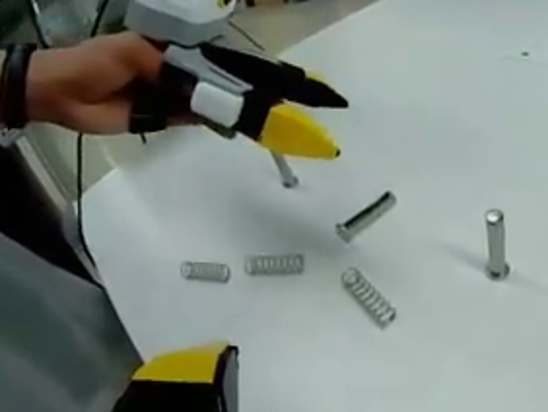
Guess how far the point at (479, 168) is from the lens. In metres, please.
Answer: around 0.337 metres
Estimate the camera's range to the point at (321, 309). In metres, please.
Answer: around 0.299 metres
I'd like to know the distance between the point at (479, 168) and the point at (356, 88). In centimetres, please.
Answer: around 26.5 centimetres
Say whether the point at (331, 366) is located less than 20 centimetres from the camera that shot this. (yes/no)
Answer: no
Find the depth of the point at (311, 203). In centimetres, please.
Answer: around 39.8 centimetres
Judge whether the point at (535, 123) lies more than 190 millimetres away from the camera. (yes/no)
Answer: yes
